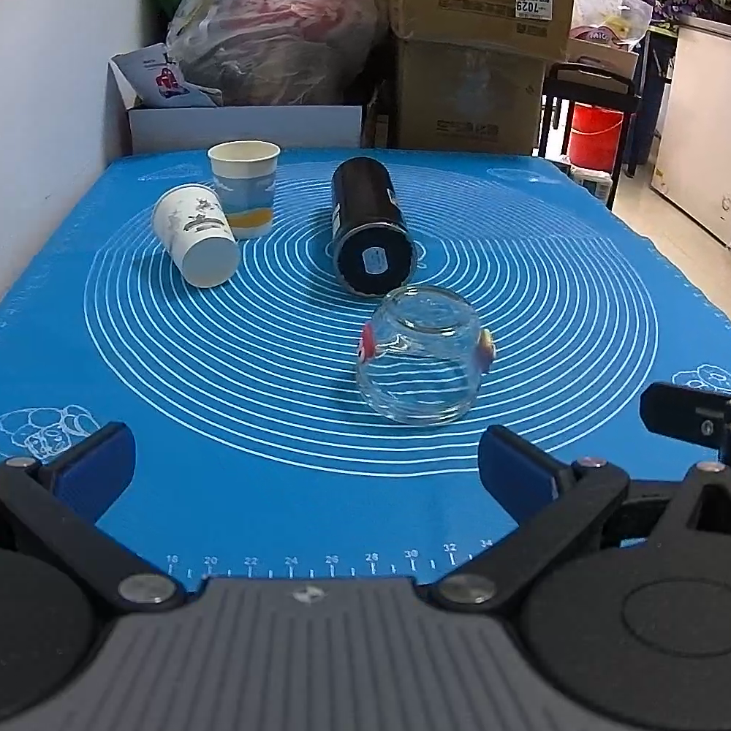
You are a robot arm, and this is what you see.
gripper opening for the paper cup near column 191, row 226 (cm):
5.5
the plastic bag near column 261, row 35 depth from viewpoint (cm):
76.9
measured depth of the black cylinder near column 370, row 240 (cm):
41.3
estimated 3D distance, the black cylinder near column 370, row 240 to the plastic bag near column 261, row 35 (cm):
52.1
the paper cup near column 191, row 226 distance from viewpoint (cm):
42.7
